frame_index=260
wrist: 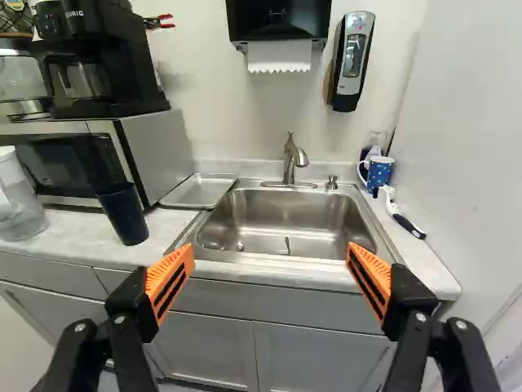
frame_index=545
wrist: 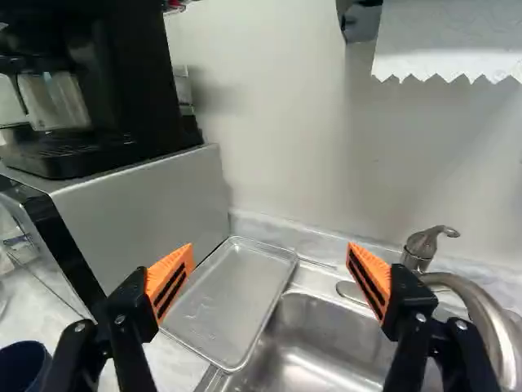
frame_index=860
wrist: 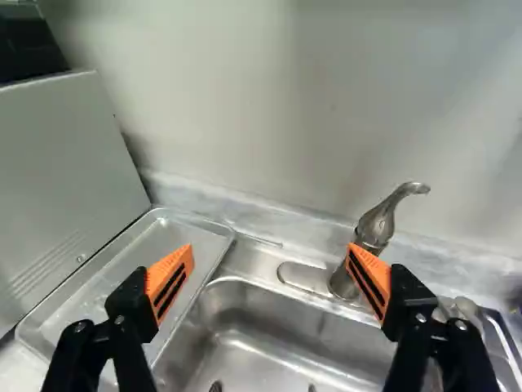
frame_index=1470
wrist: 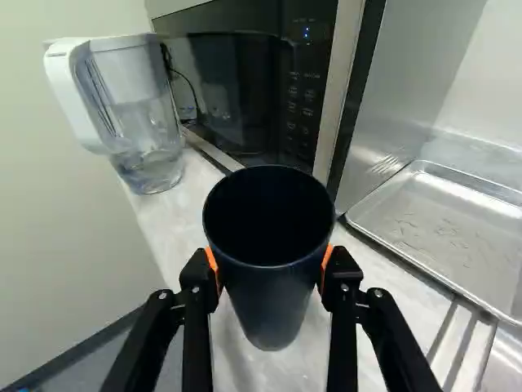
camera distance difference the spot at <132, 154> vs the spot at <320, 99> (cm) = 14.1
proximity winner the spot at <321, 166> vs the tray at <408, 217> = spot at <321, 166>
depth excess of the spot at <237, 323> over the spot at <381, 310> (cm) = 10.7
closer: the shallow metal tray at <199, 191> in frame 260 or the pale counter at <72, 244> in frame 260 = pale counter
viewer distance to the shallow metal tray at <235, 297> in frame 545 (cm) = 45.5
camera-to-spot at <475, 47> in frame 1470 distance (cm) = 34.7
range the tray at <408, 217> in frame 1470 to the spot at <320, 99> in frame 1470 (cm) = 26.8
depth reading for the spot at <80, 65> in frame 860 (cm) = 37.7
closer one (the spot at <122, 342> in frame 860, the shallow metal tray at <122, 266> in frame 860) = spot at <122, 342> in frame 860
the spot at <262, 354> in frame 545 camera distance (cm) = 41.0
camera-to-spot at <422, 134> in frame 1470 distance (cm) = 38.1
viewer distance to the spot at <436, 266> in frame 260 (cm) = 44.7
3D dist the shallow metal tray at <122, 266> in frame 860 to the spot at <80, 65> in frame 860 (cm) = 41.3
